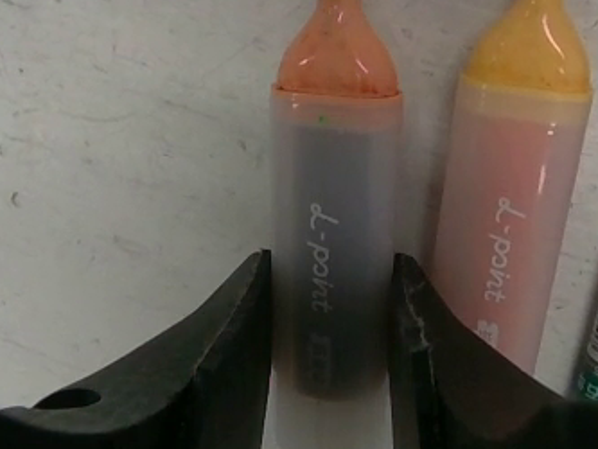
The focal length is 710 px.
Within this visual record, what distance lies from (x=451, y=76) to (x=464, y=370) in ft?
0.215

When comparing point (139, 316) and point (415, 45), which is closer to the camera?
point (415, 45)

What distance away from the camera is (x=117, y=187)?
163 mm

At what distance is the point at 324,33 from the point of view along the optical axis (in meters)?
0.119

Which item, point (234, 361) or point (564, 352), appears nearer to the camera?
point (234, 361)

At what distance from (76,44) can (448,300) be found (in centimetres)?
9.4

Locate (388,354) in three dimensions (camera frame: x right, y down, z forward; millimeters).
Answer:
(18, 26, 141)

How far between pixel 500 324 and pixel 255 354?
48 mm

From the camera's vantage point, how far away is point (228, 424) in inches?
3.91

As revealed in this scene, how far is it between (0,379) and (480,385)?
0.153 meters

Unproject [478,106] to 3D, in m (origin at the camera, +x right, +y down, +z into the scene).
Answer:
(0.032, -0.021, 0.123)

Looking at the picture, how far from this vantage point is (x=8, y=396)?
0.647 ft

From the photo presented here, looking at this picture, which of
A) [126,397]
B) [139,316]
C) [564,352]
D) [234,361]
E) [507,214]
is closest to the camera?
[126,397]

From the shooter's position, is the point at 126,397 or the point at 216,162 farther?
the point at 216,162

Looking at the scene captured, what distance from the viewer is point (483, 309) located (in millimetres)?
133

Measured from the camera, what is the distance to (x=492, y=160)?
0.124 m

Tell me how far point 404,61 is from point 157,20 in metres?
0.052

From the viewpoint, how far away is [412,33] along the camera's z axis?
5.16 inches

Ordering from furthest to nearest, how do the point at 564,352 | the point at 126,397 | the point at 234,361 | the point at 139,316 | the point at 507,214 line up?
the point at 139,316 > the point at 564,352 > the point at 507,214 > the point at 234,361 > the point at 126,397

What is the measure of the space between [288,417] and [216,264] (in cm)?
3.8

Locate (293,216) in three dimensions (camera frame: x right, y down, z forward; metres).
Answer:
(-0.001, -0.002, 0.129)

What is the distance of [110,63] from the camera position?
15.2 cm

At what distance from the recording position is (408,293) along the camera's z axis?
12.0 centimetres
